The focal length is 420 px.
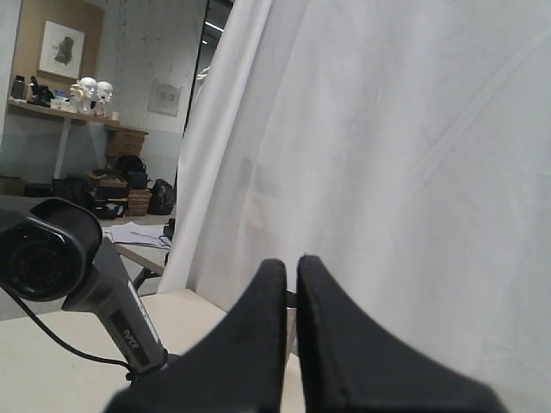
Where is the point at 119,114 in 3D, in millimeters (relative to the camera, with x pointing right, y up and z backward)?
(-1585, 773, -4346)

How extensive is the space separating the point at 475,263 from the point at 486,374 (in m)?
0.164

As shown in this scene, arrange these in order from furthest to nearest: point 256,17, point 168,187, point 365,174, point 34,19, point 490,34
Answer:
point 168,187 → point 34,19 → point 256,17 → point 365,174 → point 490,34

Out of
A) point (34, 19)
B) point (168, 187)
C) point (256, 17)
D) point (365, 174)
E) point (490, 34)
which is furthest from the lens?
point (168, 187)

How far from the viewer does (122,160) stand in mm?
4412

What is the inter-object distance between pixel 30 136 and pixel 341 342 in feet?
14.119

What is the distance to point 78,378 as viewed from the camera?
628 millimetres

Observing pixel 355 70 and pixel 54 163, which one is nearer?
pixel 355 70

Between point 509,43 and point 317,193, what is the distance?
0.400 meters

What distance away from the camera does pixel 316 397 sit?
7.5 centimetres

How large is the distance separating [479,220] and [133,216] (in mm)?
3945

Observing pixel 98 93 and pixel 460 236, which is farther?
pixel 98 93

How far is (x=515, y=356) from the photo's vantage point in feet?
2.036

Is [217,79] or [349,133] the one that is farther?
[217,79]

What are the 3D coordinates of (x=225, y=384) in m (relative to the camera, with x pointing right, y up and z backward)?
(-0.007, -0.026, -0.057)

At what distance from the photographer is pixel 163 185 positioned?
4.594 meters

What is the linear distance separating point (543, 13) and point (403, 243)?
40.2 centimetres

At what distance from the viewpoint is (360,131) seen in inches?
31.13

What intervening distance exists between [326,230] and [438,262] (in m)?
0.212

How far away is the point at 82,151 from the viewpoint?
4.112m

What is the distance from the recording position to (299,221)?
858mm

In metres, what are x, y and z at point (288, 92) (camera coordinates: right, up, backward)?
(0.029, 0.202, -0.882)

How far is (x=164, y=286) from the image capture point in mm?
1005
